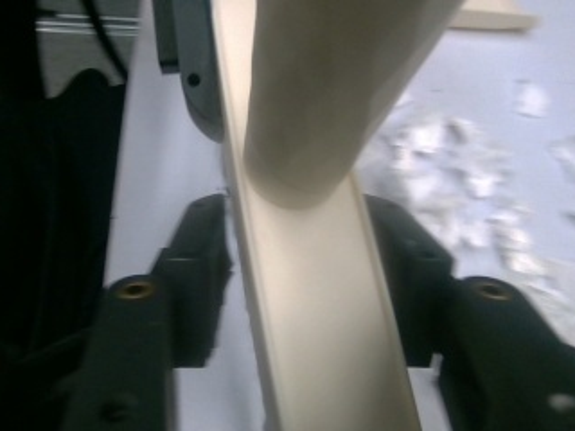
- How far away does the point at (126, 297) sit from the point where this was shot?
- 2.7 inches.
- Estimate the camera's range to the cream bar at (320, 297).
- 3.1 inches.
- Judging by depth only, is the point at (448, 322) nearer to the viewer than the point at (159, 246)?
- Yes.
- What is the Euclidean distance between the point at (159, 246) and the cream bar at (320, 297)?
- 5.8 inches.
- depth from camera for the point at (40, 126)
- 11.2 inches.
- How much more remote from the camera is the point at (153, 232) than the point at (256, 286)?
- 5.1 inches.
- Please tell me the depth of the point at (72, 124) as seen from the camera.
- 11.8 inches.
